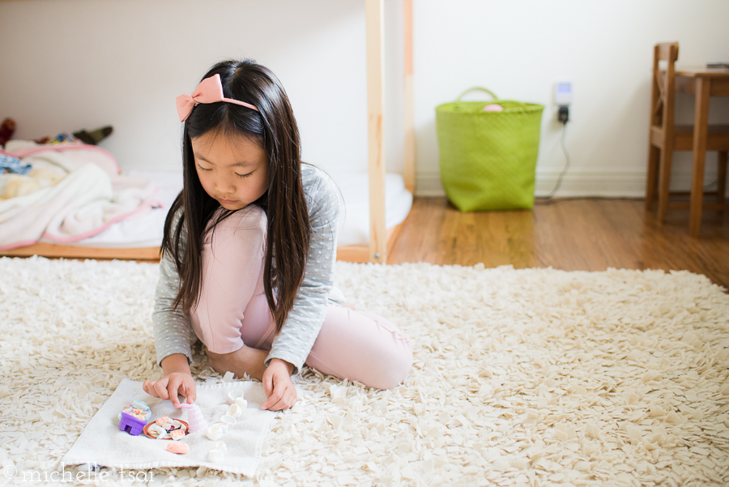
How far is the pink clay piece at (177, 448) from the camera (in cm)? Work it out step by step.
Opposite edges: (166, 447), (189, 449)
Actual span: about 2.7 cm
Apparent span = sqrt((189 - 166)^2 + (449 - 447)^2) = 23 px
Focal length: about 580 px
Depth = focal length * actual span / apparent span = 580 * 2.7 / 23 = 68.1 cm
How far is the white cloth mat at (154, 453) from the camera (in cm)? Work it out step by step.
Opposite edges: (63, 460), (275, 413)
Actual span: about 26.0 cm
Apparent span = sqrt((275 - 63)^2 + (460 - 413)^2) = 217 px
Depth = focal length * actual span / apparent span = 580 * 26.0 / 217 = 69.5 cm
